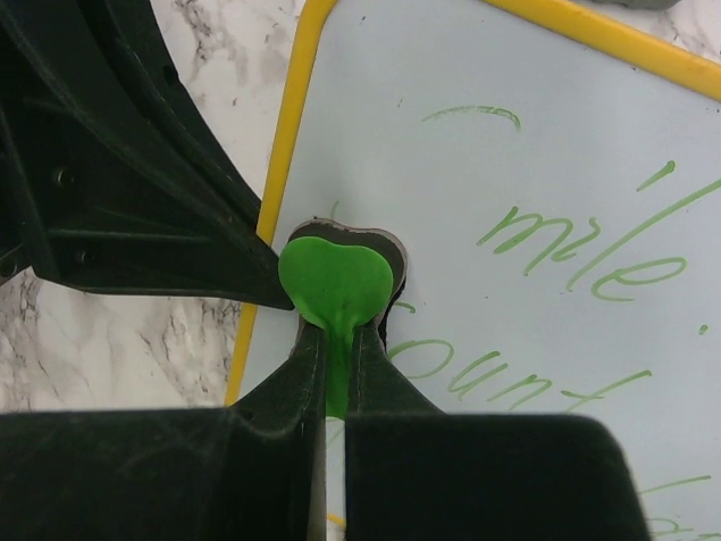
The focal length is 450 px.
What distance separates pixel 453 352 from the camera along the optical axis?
0.164 metres

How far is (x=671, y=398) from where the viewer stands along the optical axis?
0.151m

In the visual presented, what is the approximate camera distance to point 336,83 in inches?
4.67

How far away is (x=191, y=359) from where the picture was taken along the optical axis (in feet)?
0.968

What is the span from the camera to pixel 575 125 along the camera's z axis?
110 mm

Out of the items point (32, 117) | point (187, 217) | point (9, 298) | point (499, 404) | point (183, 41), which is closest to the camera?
point (32, 117)

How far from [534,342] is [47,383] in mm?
301

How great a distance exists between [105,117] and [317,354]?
0.278 ft

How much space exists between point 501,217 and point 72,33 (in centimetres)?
12.3

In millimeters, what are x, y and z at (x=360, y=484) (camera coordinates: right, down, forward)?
(0, 15, 30)

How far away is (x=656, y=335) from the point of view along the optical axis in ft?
0.454

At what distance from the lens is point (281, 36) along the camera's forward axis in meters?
0.325

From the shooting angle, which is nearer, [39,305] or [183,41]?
[39,305]

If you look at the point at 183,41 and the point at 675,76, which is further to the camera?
the point at 183,41

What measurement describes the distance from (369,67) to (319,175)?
3.4cm

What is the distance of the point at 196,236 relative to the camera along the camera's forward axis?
5.82 inches

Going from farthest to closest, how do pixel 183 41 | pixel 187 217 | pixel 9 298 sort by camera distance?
pixel 183 41 > pixel 9 298 > pixel 187 217

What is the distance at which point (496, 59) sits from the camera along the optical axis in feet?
0.350

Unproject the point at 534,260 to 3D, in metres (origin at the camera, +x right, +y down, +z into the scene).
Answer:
(0.053, -0.003, 0.134)

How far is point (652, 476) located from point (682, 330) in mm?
77

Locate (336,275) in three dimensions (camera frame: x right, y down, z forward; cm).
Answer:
(-0.7, 0.1, 12.8)

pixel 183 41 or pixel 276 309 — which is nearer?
pixel 276 309
